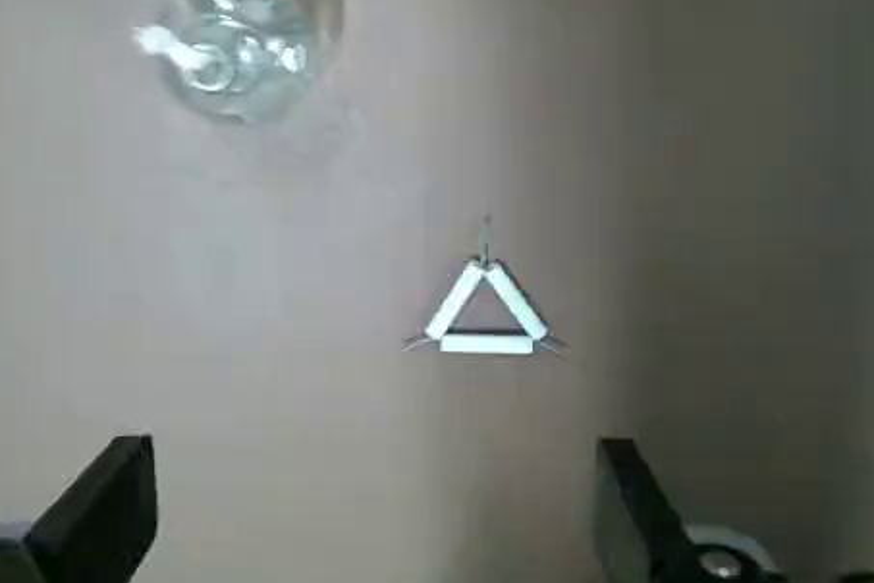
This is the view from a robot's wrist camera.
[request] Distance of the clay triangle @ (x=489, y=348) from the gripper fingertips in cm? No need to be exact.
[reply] 32 cm
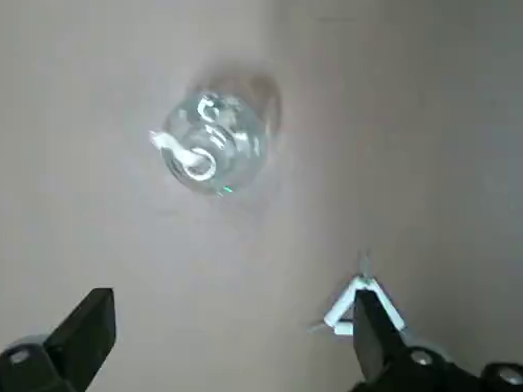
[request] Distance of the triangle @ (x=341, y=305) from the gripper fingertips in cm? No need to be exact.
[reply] 26 cm
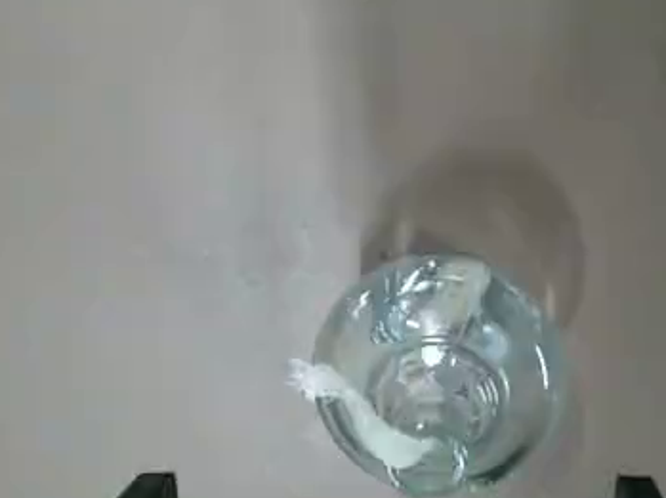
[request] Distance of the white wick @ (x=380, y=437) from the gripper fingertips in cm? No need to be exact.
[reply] 3 cm
